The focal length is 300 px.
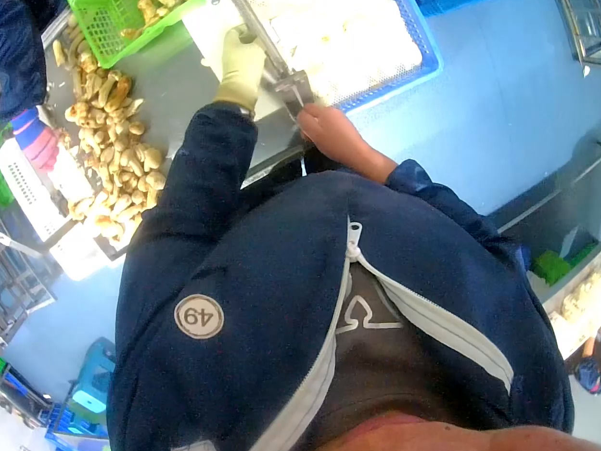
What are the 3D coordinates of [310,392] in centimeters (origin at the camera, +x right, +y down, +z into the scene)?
(0.5, 8.2, 12.9)

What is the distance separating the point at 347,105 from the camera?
73.1 centimetres

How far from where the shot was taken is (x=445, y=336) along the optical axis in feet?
0.431

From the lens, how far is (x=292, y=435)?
11.9cm

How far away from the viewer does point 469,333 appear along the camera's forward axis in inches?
5.09

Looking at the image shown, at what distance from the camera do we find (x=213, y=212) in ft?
1.060

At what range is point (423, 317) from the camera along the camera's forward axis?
141mm

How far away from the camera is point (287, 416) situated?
0.123 metres

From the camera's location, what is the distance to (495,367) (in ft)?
0.403

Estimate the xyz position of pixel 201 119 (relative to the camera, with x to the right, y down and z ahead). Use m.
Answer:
(-0.127, -0.137, 0.351)

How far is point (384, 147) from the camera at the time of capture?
53.54 inches

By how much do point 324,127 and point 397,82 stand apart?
447 millimetres

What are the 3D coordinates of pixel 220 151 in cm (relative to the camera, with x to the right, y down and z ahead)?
(-9.5, -8.8, 33.6)
